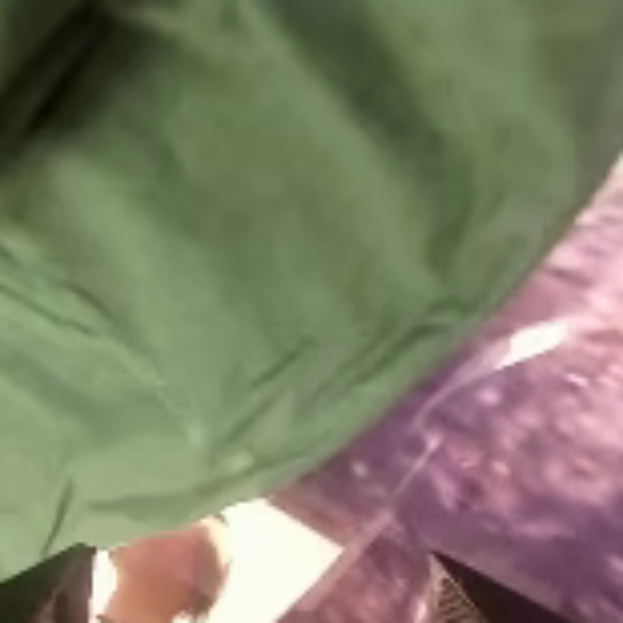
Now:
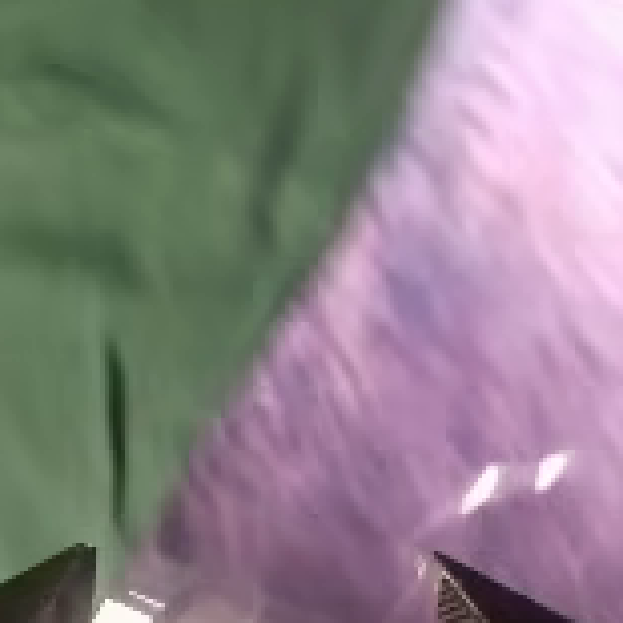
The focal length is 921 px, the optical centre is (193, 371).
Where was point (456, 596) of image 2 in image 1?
on the gripper
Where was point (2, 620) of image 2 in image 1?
on the gripper
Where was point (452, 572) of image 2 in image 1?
on the gripper
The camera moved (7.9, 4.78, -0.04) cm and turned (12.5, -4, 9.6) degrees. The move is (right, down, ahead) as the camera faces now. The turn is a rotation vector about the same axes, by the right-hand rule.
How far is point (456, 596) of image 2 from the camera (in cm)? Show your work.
In image 1: it moves with the camera, so can't triangulate
Depth ≈ 14.4 cm
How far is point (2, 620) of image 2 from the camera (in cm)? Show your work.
In image 1: it moves with the camera, so can't triangulate
Depth ≈ 12.4 cm
